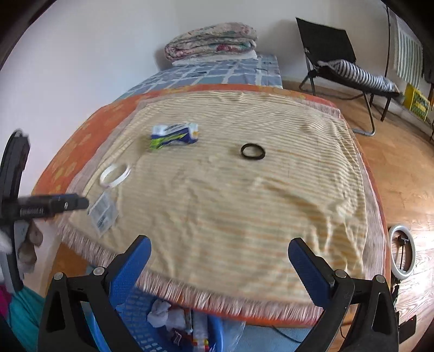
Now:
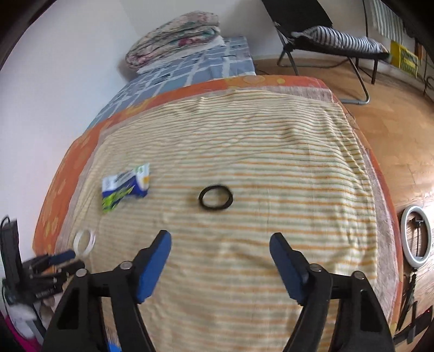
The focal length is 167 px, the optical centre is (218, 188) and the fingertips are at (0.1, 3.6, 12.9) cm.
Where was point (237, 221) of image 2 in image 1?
[267, 168]
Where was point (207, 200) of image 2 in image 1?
[246, 152]
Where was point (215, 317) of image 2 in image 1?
[246, 233]
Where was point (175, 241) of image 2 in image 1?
[218, 174]
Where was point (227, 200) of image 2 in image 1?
[261, 154]
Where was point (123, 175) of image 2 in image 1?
[173, 127]
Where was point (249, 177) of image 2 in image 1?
[276, 145]
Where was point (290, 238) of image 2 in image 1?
[304, 184]
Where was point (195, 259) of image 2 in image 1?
[234, 187]
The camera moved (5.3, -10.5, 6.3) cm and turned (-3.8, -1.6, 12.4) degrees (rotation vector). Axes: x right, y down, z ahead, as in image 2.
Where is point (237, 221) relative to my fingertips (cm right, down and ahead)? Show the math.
Same point in image 1: (267, 168)
Lens distortion: small
Without the rotation = (267, 168) rotated by (3.8, 1.6, -12.4) degrees = (266, 146)
Disparity in y = 146 - 221 = -75 px
Pixels from centre = 146 - 188 = -42 px
Depth = (focal length × move down - pixels from centre × move ahead) / disparity = (167 × (-10.5) - (-42) × 6.3) / (-75) = (-1753.5 - (-264.6)) / (-75) = -1488.9 / (-75) = 19.9 cm
Right of the camera = (x - centre x) × depth / focal length = (237 - 218) × 19.9 / 167 = 2.3 cm
Down from the camera = (y - centre y) × depth / focal length = (221 - 188) × 19.9 / 167 = 3.9 cm
Offset = (right, down, depth) - fingertips = (2.3, 3.9, 19.9) - (0.1, 3.6, 12.9) = (2.2, 0.3, 7.0) cm
Would the fingertips close on that exact spot? no
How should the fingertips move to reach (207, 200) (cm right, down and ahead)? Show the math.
Same point in image 1: (246, 152)
Lens distortion: small
Without the rotation = (246, 152) rotated by (3.8, 1.6, -12.4) degrees = (242, 134)
Disparity in y = 134 - 200 = -66 px
Pixels from centre = 134 - 188 = -54 px
Depth = (focal length × move down - pixels from centre × move ahead) / disparity = (167 × (-10.5) - (-54) × 6.3) / (-66) = (-1753.5 - (-340.2)) / (-66) = -1413.3 / (-66) = 21.4 cm
Right of the camera = (x - centre x) × depth / focal length = (207 - 218) × 21.4 / 167 = -1.4 cm
Down from the camera = (y - centre y) × depth / focal length = (200 - 188) × 21.4 / 167 = 1.5 cm
Offset = (right, down, depth) - fingertips = (-1.4, 1.5, 21.4) - (0.1, 3.6, 12.9) = (-1.5, -2.1, 8.5) cm
Would the fingertips close on that exact spot? no
